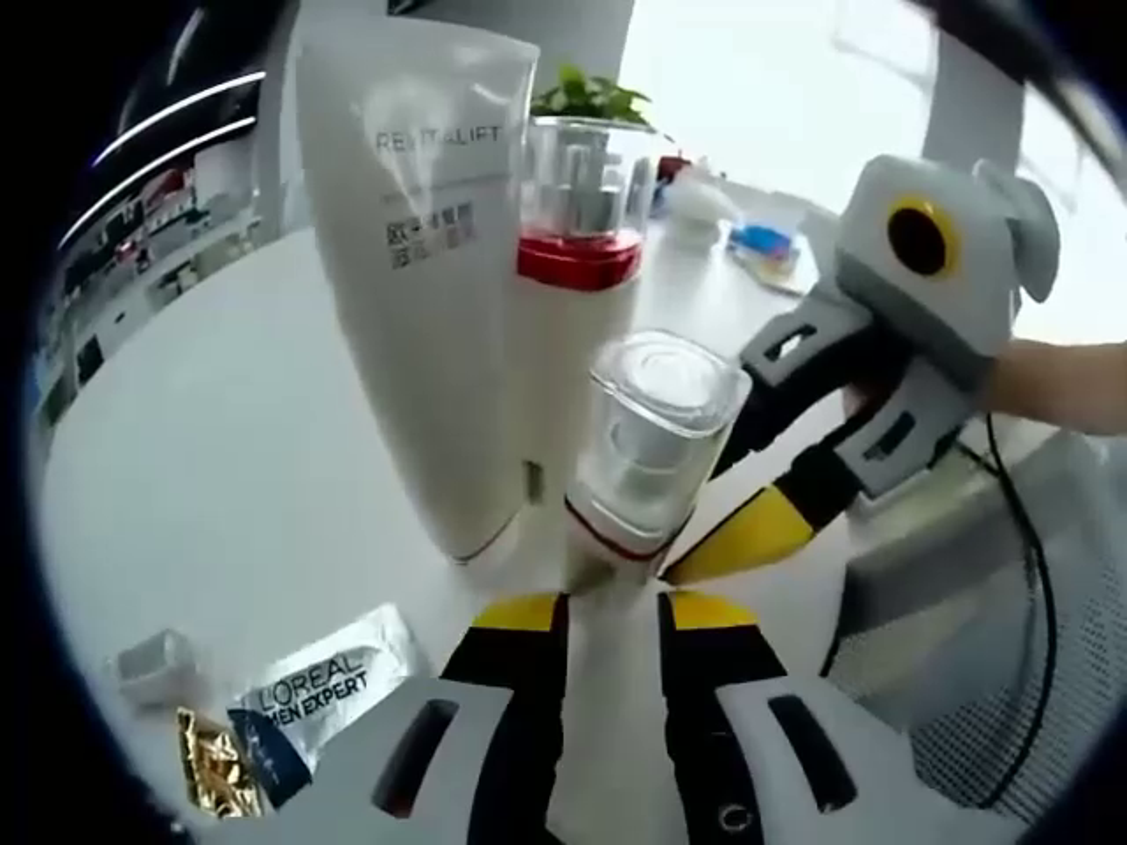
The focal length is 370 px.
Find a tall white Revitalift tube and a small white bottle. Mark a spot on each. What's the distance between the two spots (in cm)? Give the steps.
Tall white Revitalift tube: at (423, 300), depth ≈ 6.3 cm
Small white bottle: at (648, 444), depth ≈ 7.8 cm
Offset across the image ≈ 5.2 cm
Depth offset = 7.8 - 6.3 = 1.5 cm
Distance = sqrt(offset across the image^2 + depth offset^2) = sqrt(5.2^2 + 1.5^2) = 5.4 cm
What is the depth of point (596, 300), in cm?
9.8
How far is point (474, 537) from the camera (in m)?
0.119
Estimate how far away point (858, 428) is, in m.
0.105
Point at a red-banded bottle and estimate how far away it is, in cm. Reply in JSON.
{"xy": [573, 282], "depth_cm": 9.4}
